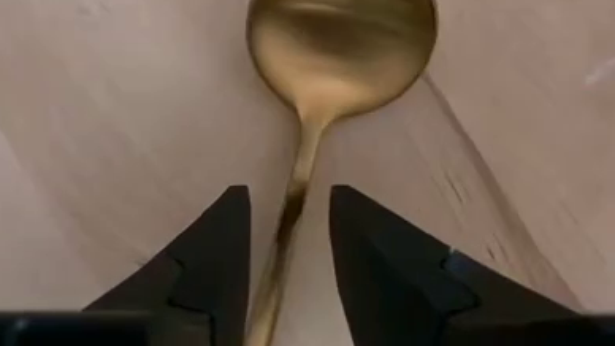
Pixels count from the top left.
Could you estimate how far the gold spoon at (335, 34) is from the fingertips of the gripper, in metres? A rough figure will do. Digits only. 0.04
